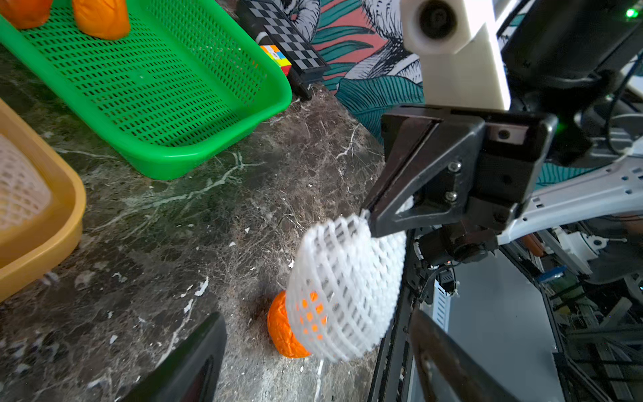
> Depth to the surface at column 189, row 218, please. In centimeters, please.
28.3
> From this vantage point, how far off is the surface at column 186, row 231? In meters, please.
0.274
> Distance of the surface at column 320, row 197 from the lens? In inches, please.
16.5
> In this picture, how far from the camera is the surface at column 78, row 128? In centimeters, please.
26.7
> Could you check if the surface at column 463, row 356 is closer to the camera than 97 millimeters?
yes
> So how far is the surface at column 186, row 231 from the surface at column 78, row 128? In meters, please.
0.170
